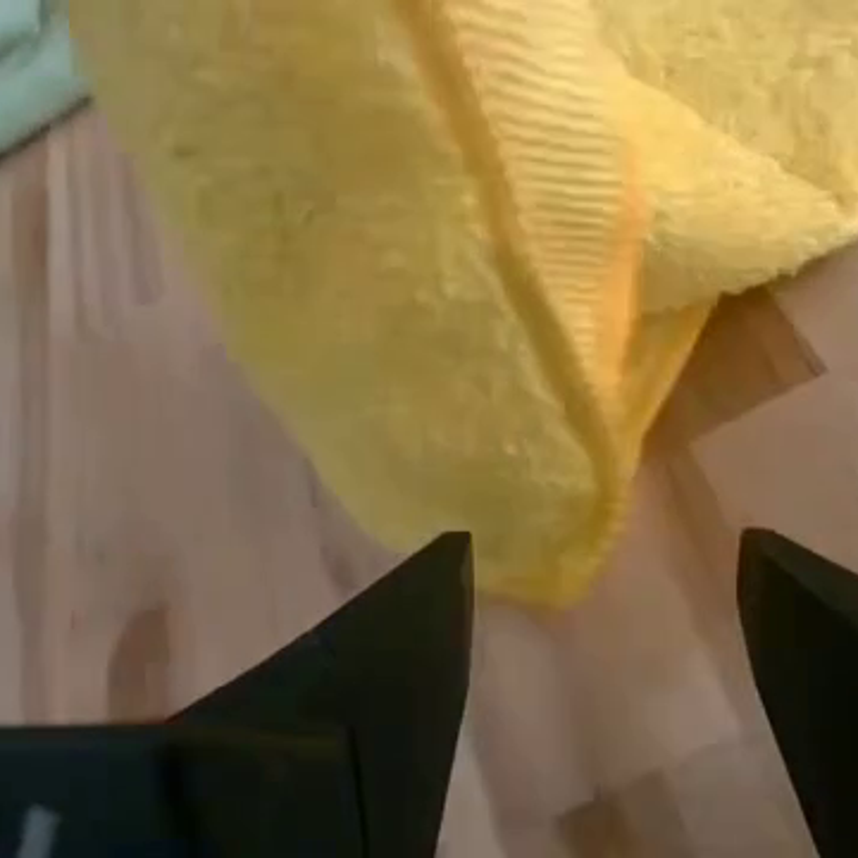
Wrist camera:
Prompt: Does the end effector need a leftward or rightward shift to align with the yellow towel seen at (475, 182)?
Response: To reach the yellow towel seen at (475, 182), the hand has to go left.

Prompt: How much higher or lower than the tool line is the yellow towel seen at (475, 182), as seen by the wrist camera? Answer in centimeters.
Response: In the eye-in-hand camera, the up/down gap between the gripper's aim and the yellow towel seen at (475, 182) is 5.1 centimeters up.

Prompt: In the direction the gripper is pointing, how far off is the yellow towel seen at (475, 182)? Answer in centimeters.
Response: Only counting the approach direction, the yellow towel seen at (475, 182) is forward of the fingertip plane by 1.4 centimeters.

